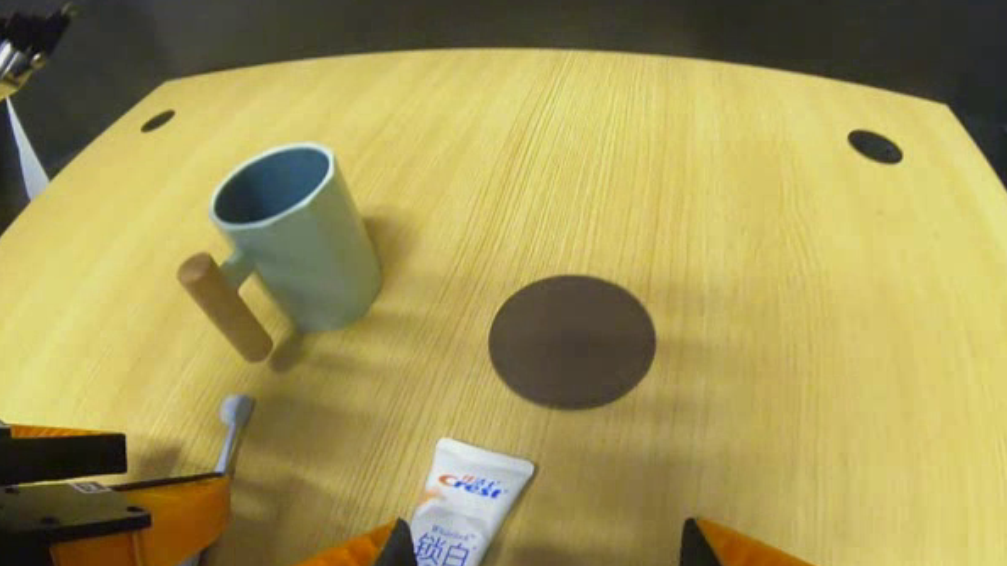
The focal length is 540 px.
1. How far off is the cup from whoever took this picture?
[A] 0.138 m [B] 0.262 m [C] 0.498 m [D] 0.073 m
B
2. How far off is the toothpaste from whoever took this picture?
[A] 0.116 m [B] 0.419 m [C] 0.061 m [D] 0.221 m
D
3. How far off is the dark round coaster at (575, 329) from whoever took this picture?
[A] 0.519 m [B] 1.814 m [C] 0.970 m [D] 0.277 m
D
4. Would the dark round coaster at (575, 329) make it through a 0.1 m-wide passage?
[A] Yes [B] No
A
